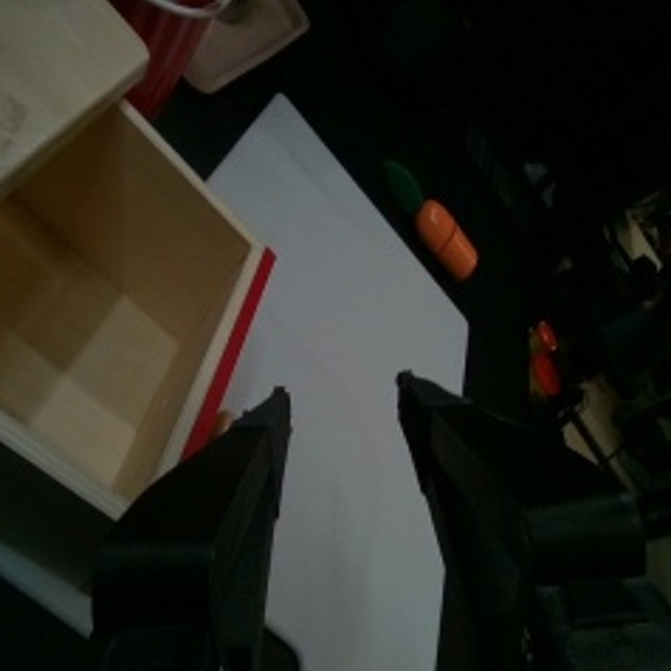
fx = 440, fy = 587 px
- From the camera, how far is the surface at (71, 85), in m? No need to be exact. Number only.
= 0.16
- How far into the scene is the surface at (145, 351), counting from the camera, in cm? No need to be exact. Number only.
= 24
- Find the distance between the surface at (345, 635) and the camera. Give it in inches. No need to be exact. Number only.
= 11
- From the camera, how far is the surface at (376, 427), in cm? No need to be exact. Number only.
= 35
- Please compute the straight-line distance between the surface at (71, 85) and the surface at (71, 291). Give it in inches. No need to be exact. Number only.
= 4
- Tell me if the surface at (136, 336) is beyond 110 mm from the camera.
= yes
